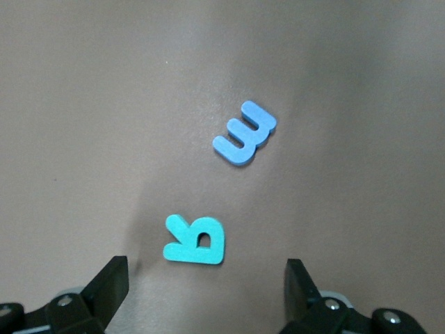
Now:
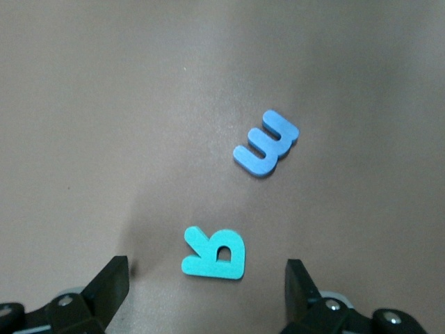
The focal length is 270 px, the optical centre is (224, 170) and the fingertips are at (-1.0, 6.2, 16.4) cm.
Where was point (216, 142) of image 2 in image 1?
[197, 133]
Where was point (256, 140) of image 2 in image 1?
[234, 130]
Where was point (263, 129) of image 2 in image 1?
[242, 120]
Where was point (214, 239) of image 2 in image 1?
[195, 226]
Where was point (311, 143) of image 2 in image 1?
[289, 133]
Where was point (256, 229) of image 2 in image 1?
[235, 217]
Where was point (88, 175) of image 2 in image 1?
[74, 167]
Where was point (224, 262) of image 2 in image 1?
[204, 248]
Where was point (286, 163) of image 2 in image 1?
[264, 152]
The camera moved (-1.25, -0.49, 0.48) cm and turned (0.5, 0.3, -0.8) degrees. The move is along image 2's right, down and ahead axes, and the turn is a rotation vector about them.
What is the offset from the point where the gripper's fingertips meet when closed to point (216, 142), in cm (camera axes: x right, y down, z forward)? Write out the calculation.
Match in image 1: (197, 133)
Lens distortion: small
Corrected for the turn = (197, 133) rotated by (-0.5, -0.3, 0.8) degrees = (196, 135)
Shift in x = 196 − 216 = -20 px
Pixels from centre = 196 − 224 = -28 px
Depth = (focal length × move right − pixels from centre × move ahead) / shift = (270 × (-1.25) − (-28) × 0.48) / (-20) = (-337.5 − (-13.44)) / (-20) = -324.06 / (-20) = 16.2 cm
Right of the camera = (x − centre x) × depth / focal length = (216 − 224) × 16.2 / 270 = -0.5 cm
Down from the camera = (y − centre y) × depth / focal length = (142 − 170) × 16.2 / 270 = -1.7 cm
Offset = (right, down, depth) − fingertips = (-0.5, -1.7, 16.2) − (-1.0, 6.2, 16.4) = (0.5, -7.9, -0.2) cm
Would the fingertips close on that exact spot? no
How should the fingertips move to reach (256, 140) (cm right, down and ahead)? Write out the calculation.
Match in image 1: (234, 130)
Lens distortion: small
Corrected for the turn = (234, 130) rotated by (-0.5, -0.3, 0.8) degrees = (233, 133)
Shift in x = 233 − 256 = -23 px
Pixels from centre = 233 − 224 = 9 px
Depth = (focal length × move right − pixels from centre × move ahead) / shift = (270 × (-1.25) − 9 × 0.48) / (-23) = (-337.5 − 4.32) / (-23) = -341.82 / (-23) = 14.9 cm
Right of the camera = (x − centre x) × depth / focal length = (256 − 224) × 14.9 / 270 = 1.8 cm
Down from the camera = (y − centre y) × depth / focal length = (140 − 170) × 14.9 / 270 = -1.7 cm
Offset = (right, down, depth) − fingertips = (1.8, -1.7, 14.9) − (-1.0, 6.2, 16.4) = (2.8, -7.9, -1.5) cm
Would the fingertips close on that exact spot? no
